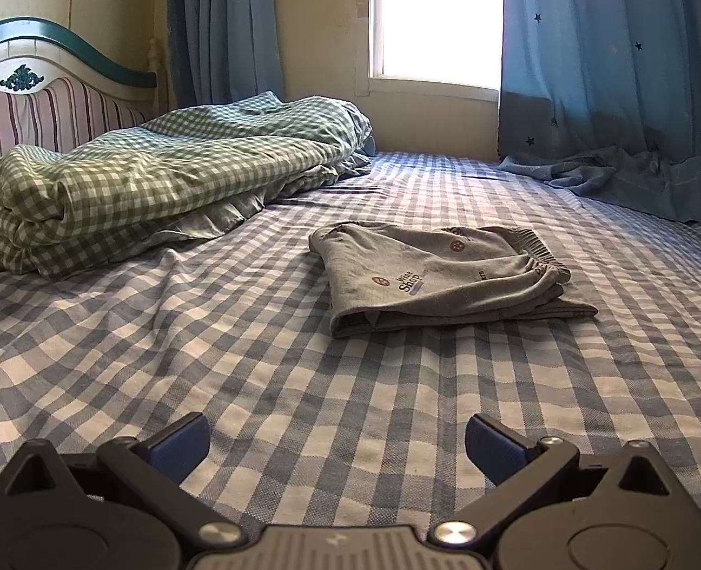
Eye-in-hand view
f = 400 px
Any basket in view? No.
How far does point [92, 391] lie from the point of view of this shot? Point [92, 391] sits 9.7 inches from the camera.
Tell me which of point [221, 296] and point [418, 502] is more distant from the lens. Of point [221, 296] and point [418, 502], the one with the larger depth is point [221, 296].
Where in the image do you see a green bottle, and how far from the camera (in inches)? I can't see the green bottle here.
